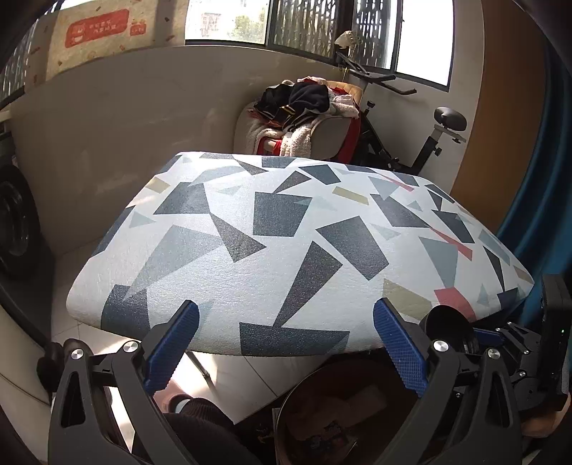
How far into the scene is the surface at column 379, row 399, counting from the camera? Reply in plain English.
Along the camera's viewing axis, the surface at column 379, row 399 is 324 millimeters out.
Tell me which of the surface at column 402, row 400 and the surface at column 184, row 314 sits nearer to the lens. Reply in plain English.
Comparing the surface at column 402, row 400 with the surface at column 184, row 314, the nearer to the camera is the surface at column 184, row 314.
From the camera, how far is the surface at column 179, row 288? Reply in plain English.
The surface at column 179, row 288 sits 242 millimeters from the camera.
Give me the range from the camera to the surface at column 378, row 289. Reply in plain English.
Looking through the camera, the surface at column 378, row 289 is about 270 millimeters away.
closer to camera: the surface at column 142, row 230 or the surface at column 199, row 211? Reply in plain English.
Of the surface at column 142, row 230 and the surface at column 199, row 211, the lower depth value goes to the surface at column 142, row 230.
